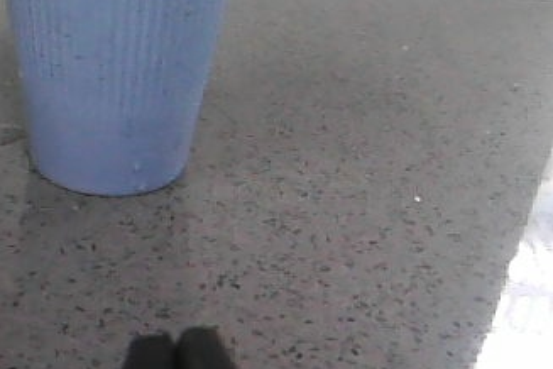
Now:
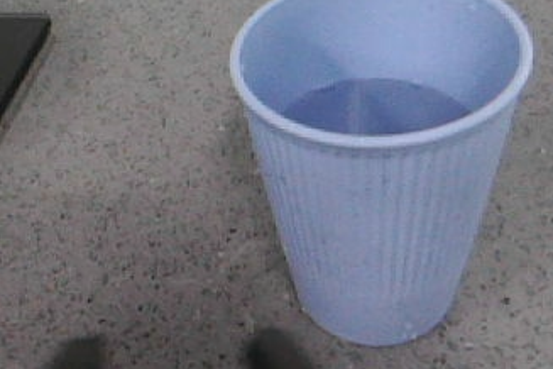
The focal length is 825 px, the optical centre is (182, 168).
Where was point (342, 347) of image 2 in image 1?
[70, 195]
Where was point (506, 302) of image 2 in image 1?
[232, 176]
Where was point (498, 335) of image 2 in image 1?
[221, 195]
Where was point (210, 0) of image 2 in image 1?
out of view
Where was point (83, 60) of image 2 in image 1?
out of view
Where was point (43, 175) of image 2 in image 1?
out of view
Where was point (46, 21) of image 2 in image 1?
out of view
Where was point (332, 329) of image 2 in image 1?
[61, 174]
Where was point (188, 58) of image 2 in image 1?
out of view
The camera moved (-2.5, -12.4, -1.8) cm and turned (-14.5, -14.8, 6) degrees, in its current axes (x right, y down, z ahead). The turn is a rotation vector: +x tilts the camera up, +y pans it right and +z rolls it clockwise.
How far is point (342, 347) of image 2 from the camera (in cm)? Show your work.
Match in image 1: (70, 195)
Lens distortion: small
Without the rotation = (70, 195) rotated by (14.5, 14.8, -6) degrees = (277, -17)
Disparity in y = -17 - 347 = -364 px
Pixels from centre = -17 - 168 = -185 px
Depth = (focal length * move down - pixels from centre * move ahead) / disparity = (825 * (-12.4) - (-185) * (-1.8)) / (-364) = (-10230 - 333) / (-364) = -10563 / (-364) = 29.0 cm
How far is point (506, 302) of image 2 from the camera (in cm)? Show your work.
Match in image 1: (232, 176)
Lens distortion: small
Without the rotation = (232, 176) rotated by (14.5, 14.8, -6) degrees = (449, -61)
Disparity in y = -61 - 302 = -363 px
Pixels from centre = -61 - 168 = -229 px
Depth = (focal length * move down - pixels from centre * move ahead) / disparity = (825 * (-12.4) - (-229) * (-1.8)) / (-363) = (-10230 - 412.2) / (-363) = -10642.2 / (-363) = 29.3 cm
